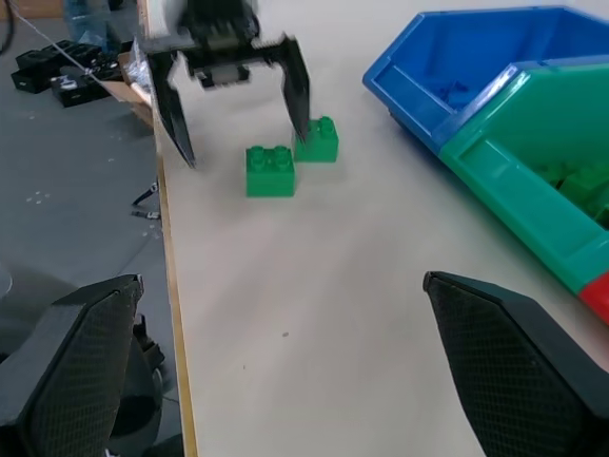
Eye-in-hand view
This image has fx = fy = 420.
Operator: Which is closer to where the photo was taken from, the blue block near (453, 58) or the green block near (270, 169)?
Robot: green block
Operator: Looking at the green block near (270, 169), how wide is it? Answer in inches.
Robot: 1.2
